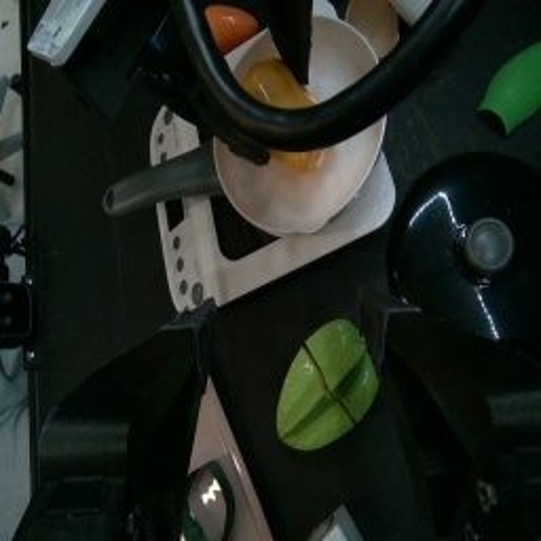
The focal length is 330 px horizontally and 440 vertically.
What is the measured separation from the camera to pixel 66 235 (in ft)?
1.22

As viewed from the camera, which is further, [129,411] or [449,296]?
[449,296]

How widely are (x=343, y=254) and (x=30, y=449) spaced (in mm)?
350

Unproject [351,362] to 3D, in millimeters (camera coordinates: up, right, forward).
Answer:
(-44, 50, 208)

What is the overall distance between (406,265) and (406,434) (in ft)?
0.51

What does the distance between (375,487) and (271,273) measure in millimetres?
134

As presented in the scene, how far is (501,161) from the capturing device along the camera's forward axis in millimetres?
238

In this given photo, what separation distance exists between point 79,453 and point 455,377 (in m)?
0.09

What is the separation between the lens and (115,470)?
0.227 ft

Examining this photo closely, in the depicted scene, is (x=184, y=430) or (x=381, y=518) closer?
(x=184, y=430)

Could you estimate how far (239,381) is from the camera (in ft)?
0.90

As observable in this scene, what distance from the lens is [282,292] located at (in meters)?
0.28

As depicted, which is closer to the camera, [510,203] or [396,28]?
[510,203]

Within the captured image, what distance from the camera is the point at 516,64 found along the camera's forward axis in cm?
24.4

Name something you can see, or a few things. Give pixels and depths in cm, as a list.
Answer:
- black lid [476, 250]: 21.1 cm

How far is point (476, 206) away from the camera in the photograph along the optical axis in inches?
9.31

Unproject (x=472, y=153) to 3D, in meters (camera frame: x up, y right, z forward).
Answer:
(0.065, 0.150, 0.247)

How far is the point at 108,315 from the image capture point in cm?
32.9
